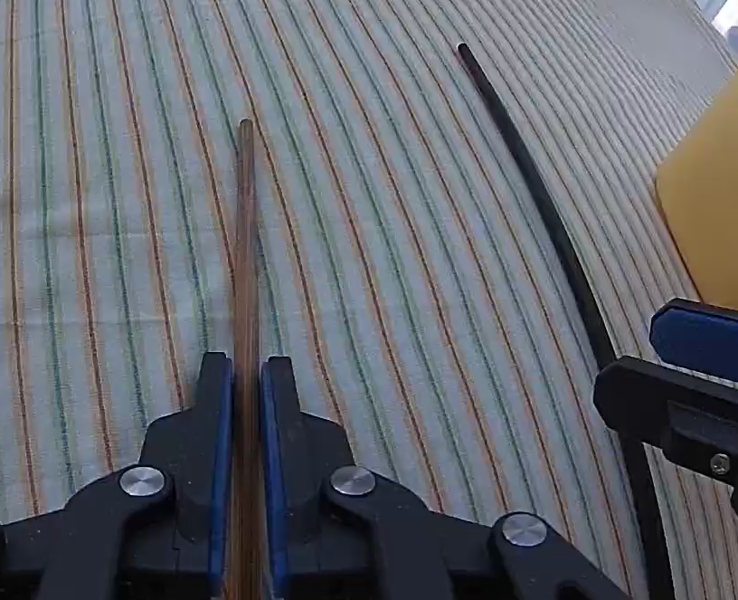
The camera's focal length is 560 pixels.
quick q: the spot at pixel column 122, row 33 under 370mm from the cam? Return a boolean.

true

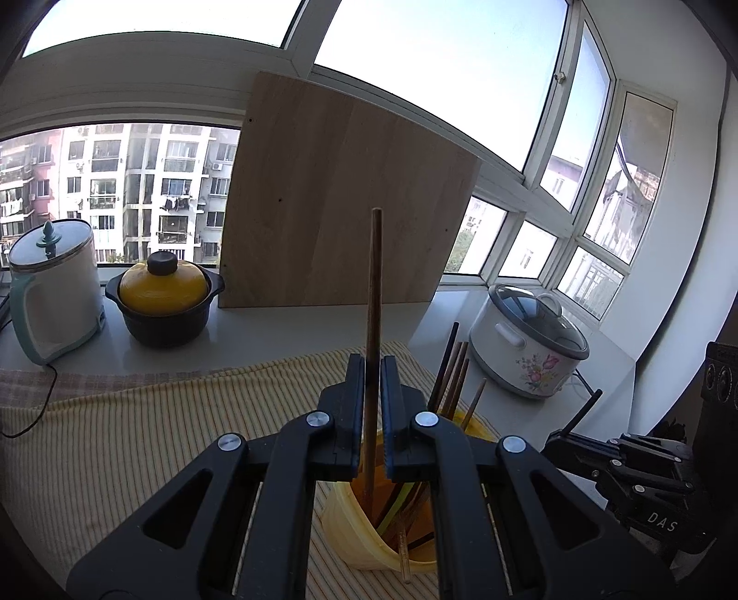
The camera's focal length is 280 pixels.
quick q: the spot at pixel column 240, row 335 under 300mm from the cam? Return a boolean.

false

